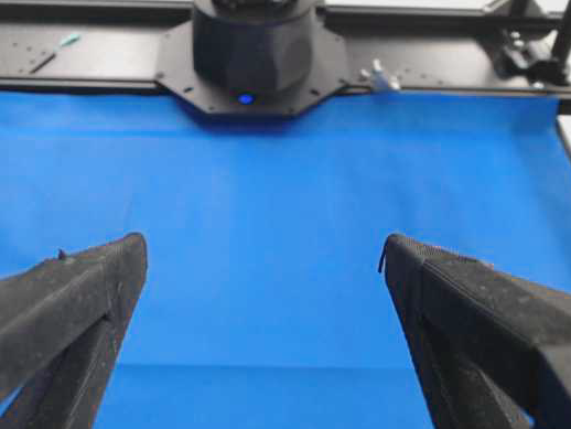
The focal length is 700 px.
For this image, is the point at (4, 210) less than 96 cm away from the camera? Yep
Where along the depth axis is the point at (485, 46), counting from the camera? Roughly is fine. About 82 cm
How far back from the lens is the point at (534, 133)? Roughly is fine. About 71 cm
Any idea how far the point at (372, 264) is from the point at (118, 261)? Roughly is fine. About 45 cm
